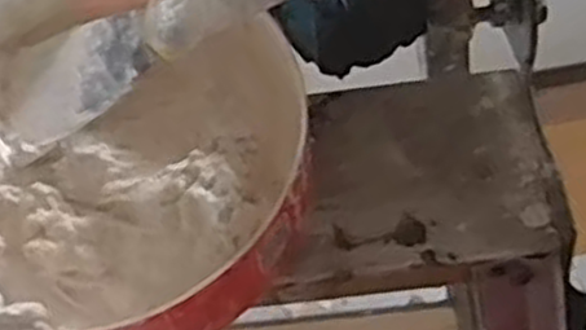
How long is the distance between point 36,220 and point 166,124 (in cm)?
7.3

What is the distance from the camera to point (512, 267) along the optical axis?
39.7 centimetres

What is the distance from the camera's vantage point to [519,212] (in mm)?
404

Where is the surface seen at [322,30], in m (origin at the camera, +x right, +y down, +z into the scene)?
(0.012, -0.055, 0.397)

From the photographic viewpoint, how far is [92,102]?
1.353 ft

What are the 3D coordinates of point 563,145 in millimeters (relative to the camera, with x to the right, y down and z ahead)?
(800, -57, 2840)

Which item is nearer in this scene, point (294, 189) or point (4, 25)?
point (294, 189)

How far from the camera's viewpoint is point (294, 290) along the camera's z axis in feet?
1.327

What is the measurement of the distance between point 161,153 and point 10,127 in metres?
0.066

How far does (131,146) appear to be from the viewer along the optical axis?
17.03 inches

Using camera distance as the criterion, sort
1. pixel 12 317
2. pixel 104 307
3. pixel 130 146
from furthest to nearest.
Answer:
pixel 130 146
pixel 104 307
pixel 12 317

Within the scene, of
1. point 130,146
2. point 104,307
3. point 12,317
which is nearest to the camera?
point 12,317

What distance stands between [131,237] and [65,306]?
38 millimetres

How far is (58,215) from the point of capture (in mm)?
395

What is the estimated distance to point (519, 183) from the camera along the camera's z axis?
0.412m

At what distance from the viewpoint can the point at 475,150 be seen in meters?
0.421

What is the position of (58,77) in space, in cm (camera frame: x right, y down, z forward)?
(-10.1, -3.8, 42.7)

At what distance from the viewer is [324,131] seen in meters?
0.436

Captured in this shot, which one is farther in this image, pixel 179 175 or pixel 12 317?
pixel 179 175

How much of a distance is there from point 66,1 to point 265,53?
0.311 ft

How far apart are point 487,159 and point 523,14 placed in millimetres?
71

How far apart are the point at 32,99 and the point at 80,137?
27 mm

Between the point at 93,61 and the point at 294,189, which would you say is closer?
the point at 294,189
